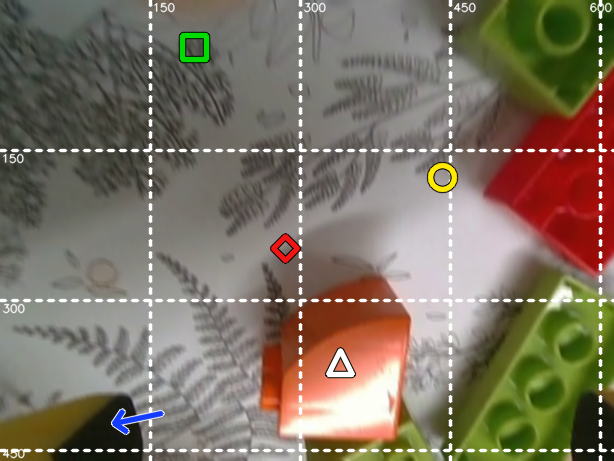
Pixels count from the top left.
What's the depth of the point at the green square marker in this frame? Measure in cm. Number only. 14.7
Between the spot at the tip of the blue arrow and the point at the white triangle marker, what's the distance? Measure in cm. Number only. 5.9
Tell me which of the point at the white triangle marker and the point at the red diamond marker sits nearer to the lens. point at the white triangle marker
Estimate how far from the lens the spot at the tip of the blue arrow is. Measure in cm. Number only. 8.6
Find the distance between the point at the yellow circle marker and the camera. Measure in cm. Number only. 15.7
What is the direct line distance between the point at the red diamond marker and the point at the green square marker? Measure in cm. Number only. 5.8
